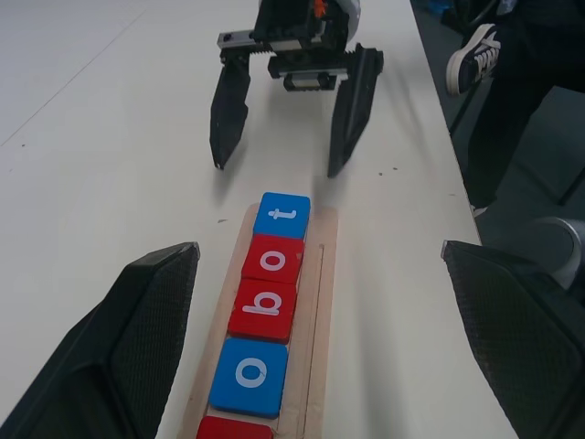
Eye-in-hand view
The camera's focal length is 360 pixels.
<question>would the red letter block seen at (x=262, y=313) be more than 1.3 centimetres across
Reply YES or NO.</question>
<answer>YES</answer>
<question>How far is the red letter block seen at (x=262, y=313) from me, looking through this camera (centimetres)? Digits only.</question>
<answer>18.1</answer>
